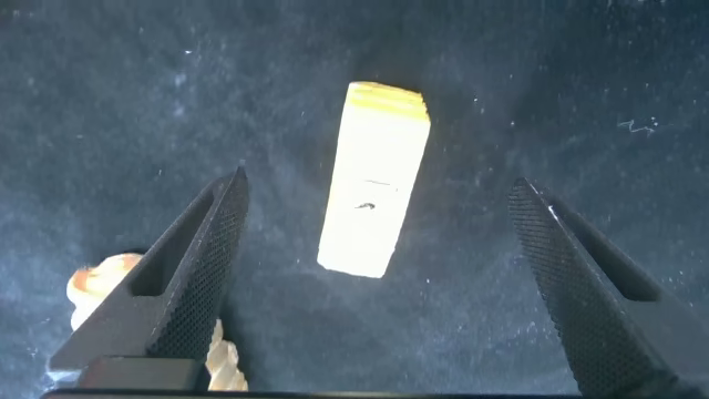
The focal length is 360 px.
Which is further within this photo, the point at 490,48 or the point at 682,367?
the point at 490,48

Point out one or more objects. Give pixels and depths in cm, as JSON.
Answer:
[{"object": "packet", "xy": [371, 183], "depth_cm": 11.4}]

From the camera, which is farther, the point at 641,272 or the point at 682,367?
the point at 641,272

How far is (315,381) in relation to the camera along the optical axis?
227 mm

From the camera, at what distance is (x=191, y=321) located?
8.2 cm

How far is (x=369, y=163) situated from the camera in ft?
0.363

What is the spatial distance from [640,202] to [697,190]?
19 millimetres

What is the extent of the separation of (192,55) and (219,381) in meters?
0.171

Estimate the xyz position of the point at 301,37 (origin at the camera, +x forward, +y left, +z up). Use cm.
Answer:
(11.9, 1.7, 5.5)

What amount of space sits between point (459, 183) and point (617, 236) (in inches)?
2.95

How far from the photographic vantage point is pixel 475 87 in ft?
0.412

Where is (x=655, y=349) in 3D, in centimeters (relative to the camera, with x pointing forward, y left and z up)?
(6.6, -5.6, -2.7)

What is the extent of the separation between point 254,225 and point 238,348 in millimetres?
96

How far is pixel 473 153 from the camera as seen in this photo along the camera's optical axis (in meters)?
0.140

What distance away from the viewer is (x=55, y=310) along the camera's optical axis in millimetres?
206

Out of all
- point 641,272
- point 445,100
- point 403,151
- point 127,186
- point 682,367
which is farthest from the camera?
point 127,186

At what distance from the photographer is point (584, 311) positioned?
84 millimetres

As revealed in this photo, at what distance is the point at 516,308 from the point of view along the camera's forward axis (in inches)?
7.12
